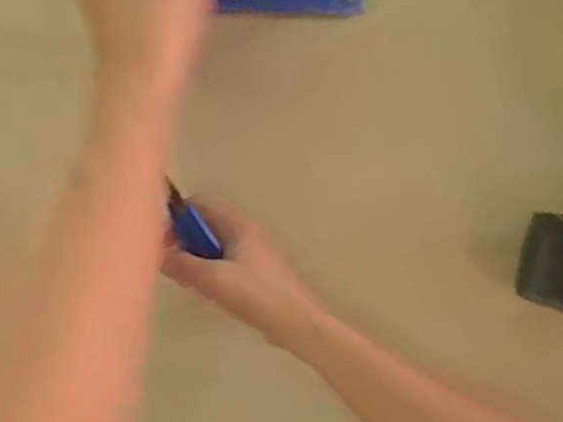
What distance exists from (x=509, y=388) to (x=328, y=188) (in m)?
0.277

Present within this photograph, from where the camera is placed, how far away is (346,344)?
0.426 meters

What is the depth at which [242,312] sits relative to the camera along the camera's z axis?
436 mm

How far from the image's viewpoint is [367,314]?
0.697m

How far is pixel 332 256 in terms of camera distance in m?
0.736

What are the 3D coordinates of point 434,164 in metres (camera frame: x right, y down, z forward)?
(0.145, -0.045, 0.643)

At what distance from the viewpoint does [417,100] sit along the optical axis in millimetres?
656

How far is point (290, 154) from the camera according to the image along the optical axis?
2.537 feet

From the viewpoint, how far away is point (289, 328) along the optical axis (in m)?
0.432

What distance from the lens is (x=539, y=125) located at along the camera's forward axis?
0.574 m

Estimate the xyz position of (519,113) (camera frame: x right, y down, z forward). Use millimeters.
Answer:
(205, -85, 583)

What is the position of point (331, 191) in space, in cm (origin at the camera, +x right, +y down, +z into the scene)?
(5.6, -2.3, 74.6)

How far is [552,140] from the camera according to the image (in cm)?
56.8

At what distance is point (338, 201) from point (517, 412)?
27.5 centimetres
